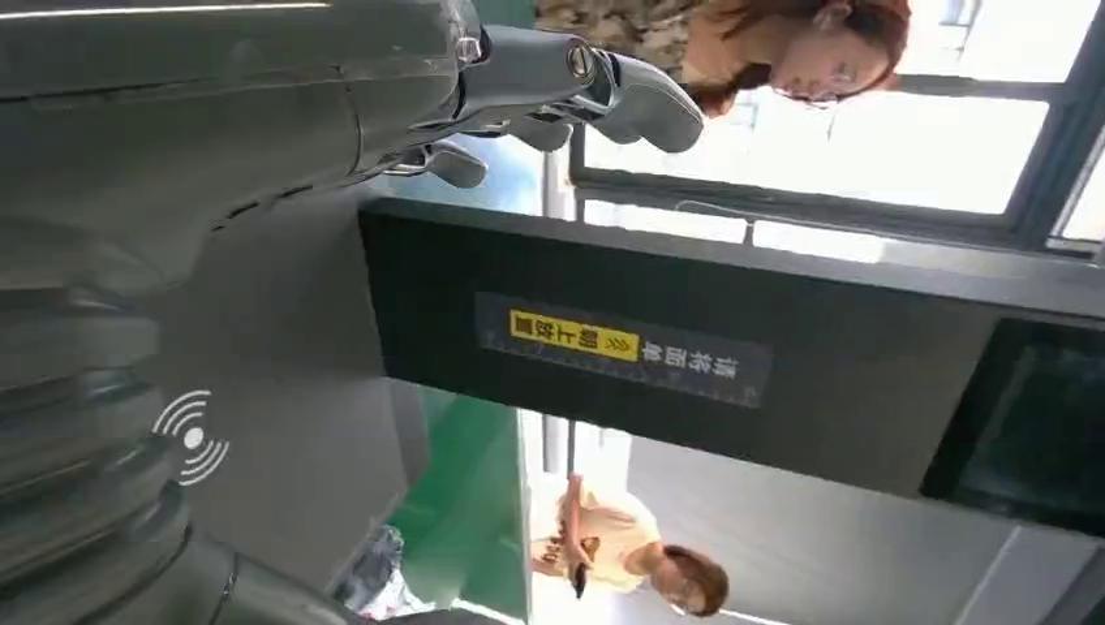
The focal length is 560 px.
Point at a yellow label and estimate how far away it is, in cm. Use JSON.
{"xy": [575, 336], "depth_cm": 37.8}
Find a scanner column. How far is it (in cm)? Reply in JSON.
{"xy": [730, 352], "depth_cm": 34.4}
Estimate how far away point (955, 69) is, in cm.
176.5
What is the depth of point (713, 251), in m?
0.34
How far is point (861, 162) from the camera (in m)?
1.98
